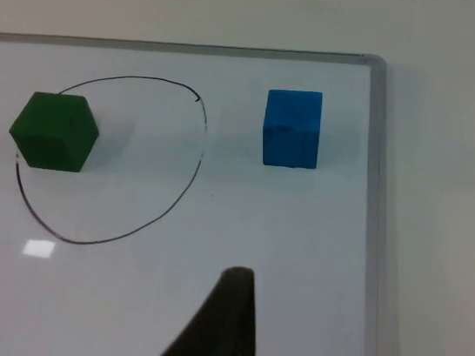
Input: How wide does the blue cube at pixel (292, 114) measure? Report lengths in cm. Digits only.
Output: 4.8
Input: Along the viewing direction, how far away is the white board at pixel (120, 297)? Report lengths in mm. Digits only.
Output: 403
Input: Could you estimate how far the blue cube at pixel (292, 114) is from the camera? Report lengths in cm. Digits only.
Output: 45.4
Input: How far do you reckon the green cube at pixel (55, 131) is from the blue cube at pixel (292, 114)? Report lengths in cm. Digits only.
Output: 20.0
